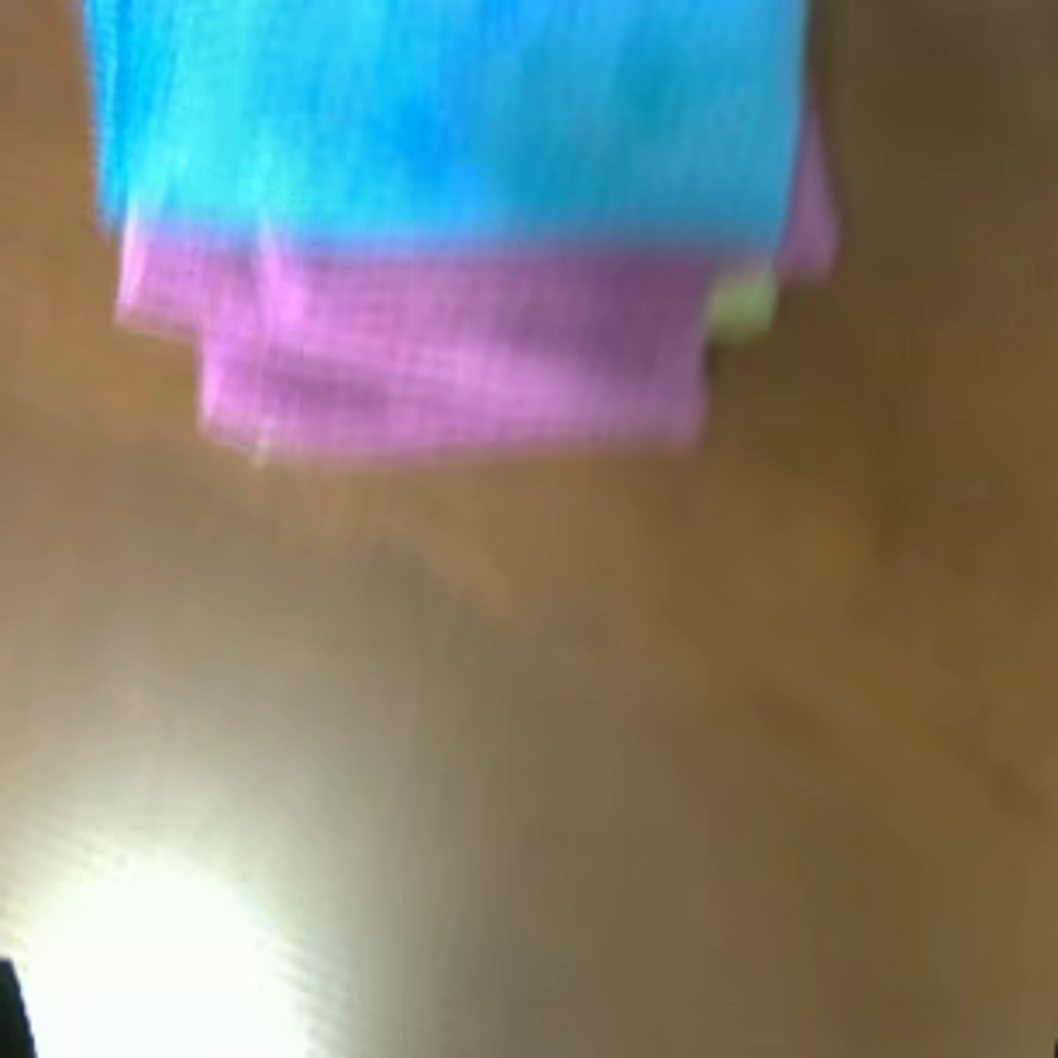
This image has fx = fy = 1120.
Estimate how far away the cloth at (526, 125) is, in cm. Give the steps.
True span ≈ 17.5 cm
Edge pixels: (98, 125), (797, 125)
Apparent span = 797 - 98 = 699 px
Distance = focal length * true span / apparent span = 1120 * 17.5 / 699 = 28.0 cm
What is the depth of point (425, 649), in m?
0.357
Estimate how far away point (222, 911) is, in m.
0.354
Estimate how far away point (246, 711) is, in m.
0.353
